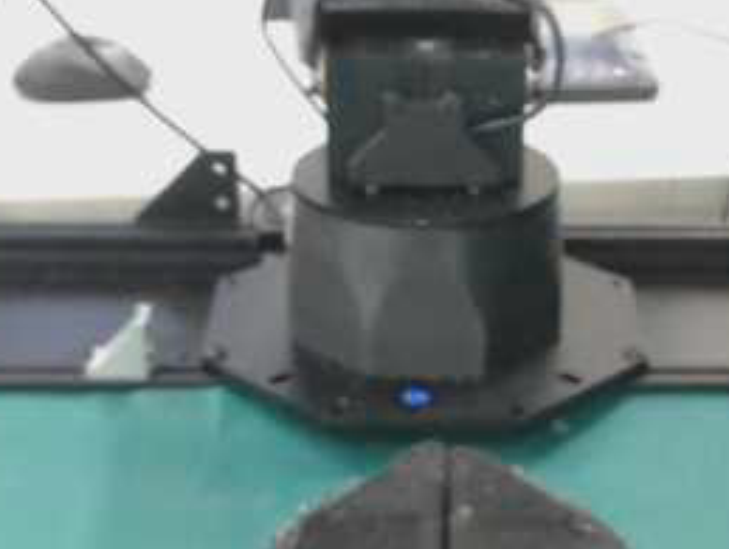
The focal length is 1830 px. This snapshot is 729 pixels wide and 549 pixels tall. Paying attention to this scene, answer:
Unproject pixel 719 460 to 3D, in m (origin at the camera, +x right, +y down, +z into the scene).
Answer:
(0.150, 0.078, 0.766)

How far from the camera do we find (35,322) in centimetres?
89.5

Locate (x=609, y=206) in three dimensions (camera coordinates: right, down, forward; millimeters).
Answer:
(155, -43, 1162)

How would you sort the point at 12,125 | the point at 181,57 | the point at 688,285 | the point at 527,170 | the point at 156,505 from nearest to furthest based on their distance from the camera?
the point at 156,505 < the point at 527,170 < the point at 688,285 < the point at 12,125 < the point at 181,57

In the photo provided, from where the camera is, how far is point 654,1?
151.0cm

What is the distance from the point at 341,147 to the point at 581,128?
483 millimetres

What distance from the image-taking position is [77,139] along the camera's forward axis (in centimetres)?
117.8

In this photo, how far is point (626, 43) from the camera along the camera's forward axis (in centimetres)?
139.6

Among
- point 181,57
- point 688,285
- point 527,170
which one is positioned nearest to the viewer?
point 527,170

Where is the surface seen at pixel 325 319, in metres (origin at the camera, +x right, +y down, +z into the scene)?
(-0.017, 0.020, 0.810)

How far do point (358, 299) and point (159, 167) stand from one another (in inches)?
14.48

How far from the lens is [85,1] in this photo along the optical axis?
57.93 inches

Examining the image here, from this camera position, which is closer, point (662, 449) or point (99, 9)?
point (662, 449)

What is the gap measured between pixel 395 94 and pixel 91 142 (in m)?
0.450

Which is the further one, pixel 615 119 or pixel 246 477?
pixel 615 119

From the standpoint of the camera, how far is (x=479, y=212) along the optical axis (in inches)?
30.55

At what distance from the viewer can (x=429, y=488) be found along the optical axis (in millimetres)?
142

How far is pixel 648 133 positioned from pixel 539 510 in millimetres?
1116

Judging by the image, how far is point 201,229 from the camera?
0.965 meters

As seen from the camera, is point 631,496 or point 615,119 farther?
point 615,119

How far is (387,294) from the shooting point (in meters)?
0.784

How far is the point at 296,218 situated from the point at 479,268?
8.7 centimetres

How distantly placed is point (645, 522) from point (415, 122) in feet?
0.624
